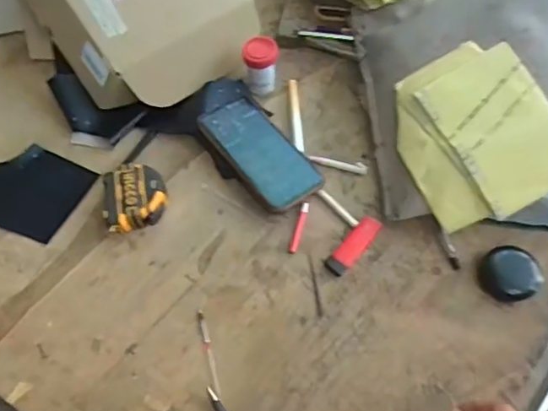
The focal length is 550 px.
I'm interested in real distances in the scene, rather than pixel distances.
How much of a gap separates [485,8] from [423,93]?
13.7cm

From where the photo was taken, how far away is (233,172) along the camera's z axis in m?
0.660

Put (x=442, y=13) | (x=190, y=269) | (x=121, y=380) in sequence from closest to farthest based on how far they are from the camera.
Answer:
(x=121, y=380) → (x=190, y=269) → (x=442, y=13)

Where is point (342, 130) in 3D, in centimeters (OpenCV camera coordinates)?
(8.8, -9.6, 70.6)

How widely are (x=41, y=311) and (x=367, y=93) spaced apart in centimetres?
46.4

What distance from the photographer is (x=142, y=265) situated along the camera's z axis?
61.8cm

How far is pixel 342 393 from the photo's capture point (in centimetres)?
54.3

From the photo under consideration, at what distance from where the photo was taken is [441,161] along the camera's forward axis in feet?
1.962

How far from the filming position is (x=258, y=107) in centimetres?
70.1

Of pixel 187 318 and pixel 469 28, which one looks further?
pixel 469 28

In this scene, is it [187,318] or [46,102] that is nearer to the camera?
[187,318]

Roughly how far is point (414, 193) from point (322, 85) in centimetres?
22.2

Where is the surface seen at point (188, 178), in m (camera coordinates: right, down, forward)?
(-0.106, -0.033, 0.679)

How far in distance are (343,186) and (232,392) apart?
27.7 cm

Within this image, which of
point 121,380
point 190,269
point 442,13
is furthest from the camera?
point 442,13

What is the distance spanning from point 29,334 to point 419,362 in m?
0.411

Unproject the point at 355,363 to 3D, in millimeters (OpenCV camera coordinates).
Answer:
(83, 161, 559)

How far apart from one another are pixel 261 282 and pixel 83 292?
0.198 meters

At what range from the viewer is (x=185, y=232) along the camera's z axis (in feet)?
2.096

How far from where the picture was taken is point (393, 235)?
0.630 m

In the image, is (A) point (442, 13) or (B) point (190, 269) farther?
(A) point (442, 13)

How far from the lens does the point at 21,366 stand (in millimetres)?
566

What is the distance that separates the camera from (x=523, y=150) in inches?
23.08
